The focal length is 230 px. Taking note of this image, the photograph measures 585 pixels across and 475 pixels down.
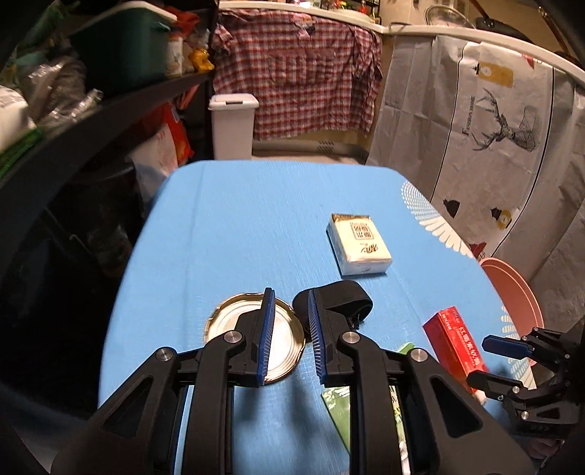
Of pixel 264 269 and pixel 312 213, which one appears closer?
pixel 264 269

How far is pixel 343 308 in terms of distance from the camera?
0.159 m

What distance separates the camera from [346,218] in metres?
0.253

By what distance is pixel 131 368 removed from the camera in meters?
0.123

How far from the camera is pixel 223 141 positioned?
2.694ft

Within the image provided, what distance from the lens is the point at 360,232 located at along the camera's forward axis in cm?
23.8

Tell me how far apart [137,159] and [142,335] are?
348 mm

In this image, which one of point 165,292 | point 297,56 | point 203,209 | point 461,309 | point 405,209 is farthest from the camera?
point 297,56

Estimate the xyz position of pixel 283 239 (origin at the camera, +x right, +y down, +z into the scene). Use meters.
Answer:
(-0.011, 0.001, 0.254)

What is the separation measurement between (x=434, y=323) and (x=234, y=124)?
34.74 inches

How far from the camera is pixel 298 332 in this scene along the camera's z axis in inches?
6.83

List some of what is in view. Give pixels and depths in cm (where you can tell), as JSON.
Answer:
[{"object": "red box", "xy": [455, 341], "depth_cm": 14.8}, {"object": "round metal lid", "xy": [286, 339], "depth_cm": 16.8}, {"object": "black strap", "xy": [339, 299], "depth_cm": 16.2}, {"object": "white lidded bin", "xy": [234, 124], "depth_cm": 77.7}, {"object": "white tissue pack", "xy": [358, 242], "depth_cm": 22.8}, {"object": "printed curtain", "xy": [493, 128]}]

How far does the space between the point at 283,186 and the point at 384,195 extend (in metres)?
0.176

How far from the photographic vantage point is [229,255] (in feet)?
0.741

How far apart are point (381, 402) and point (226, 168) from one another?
38.1 cm

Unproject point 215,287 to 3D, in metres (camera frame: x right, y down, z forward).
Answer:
(-0.071, 0.046, 0.196)

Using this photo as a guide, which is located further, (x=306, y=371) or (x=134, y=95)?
(x=134, y=95)

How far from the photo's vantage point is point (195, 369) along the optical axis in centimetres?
6.5
